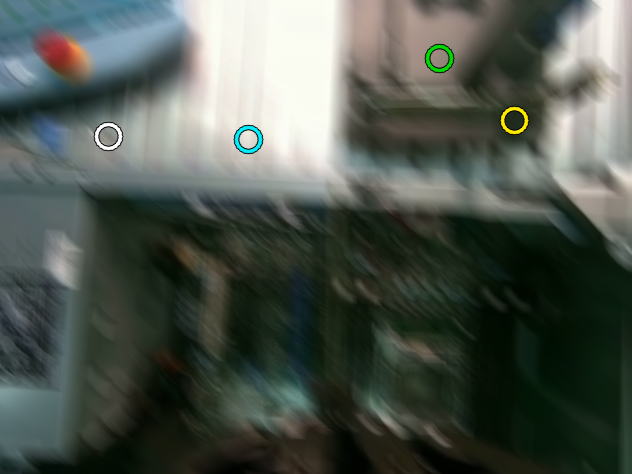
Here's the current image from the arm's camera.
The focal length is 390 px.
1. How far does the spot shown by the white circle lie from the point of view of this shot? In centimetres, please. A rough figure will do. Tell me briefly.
41 cm, roughly.
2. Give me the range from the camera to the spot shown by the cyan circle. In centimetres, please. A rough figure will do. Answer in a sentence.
Its depth is about 40 cm.
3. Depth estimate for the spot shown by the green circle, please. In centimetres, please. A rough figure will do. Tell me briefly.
Somewhere near 39 cm.
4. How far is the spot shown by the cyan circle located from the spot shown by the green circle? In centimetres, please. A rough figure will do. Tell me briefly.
About 21 cm apart.
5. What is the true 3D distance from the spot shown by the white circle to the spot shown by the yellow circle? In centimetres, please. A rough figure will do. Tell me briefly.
Roughly 40 cm in a straight line.
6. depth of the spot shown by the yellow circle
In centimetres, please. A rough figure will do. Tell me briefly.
Close to 35 cm.
